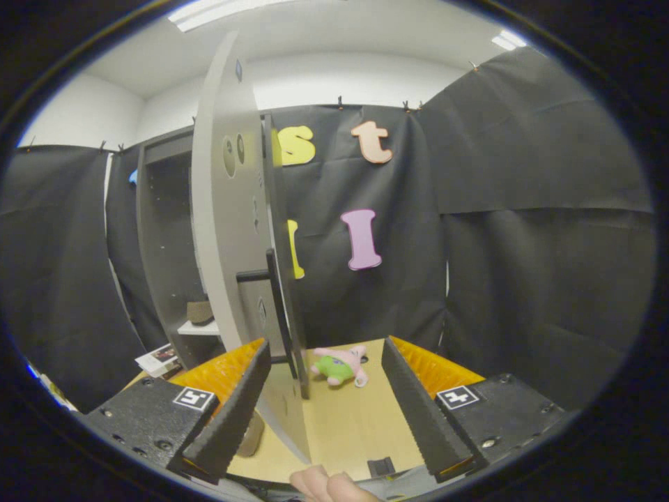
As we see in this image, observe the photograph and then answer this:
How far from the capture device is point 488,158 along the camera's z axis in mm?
584

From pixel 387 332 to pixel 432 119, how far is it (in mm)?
1223

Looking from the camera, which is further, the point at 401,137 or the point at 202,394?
the point at 401,137

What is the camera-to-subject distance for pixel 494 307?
70.9cm

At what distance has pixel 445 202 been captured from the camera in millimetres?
908

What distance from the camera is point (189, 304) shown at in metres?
0.533

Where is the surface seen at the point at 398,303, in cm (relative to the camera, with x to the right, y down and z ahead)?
(31.7, 29.6, 105.3)

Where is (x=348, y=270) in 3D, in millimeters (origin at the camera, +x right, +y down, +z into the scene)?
(62, 104, 1023)

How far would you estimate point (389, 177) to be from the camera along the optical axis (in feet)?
3.133

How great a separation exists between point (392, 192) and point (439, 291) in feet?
1.975

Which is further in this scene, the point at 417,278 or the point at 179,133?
the point at 417,278

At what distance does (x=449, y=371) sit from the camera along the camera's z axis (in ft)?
0.287

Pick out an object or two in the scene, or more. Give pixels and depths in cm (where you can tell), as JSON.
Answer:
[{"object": "grey shoe cabinet", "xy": [163, 230], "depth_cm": 53.1}, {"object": "brown shoe", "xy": [199, 311], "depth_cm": 53.7}, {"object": "wooden floor", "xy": [350, 425]}, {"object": "black bar handle", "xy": [282, 313]}]

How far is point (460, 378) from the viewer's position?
79 millimetres

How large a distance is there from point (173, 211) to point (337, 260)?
2.358 feet

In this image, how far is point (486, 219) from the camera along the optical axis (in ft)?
2.297

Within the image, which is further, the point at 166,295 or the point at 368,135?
the point at 368,135

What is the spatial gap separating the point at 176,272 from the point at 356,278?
753mm
